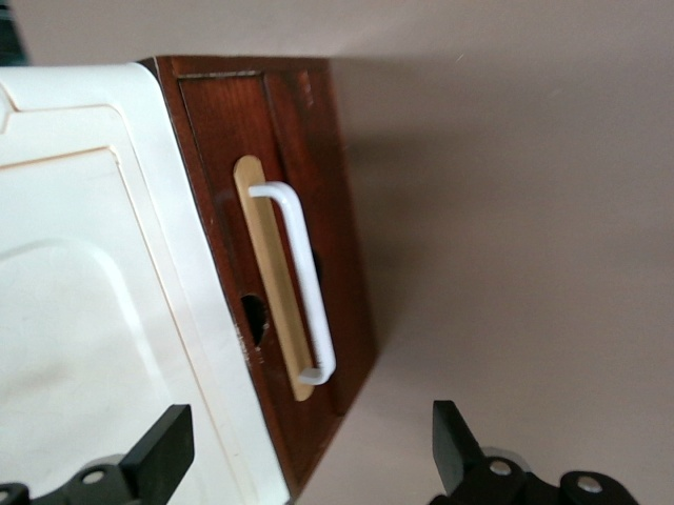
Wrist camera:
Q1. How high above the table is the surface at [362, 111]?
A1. about 0.0 cm

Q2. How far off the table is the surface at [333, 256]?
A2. about 7.0 cm

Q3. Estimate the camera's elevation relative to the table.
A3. about 38.8 cm

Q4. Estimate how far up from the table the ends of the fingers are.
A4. about 28.3 cm

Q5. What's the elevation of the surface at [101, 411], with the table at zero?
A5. about 30.8 cm

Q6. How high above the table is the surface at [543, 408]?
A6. about 0.0 cm

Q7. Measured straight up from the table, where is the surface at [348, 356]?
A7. about 7.8 cm

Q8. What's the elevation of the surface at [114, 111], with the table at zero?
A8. about 24.4 cm

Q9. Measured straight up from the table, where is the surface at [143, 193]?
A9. about 24.3 cm

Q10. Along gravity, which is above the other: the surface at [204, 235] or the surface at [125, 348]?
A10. the surface at [125, 348]

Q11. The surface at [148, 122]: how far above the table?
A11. about 22.6 cm

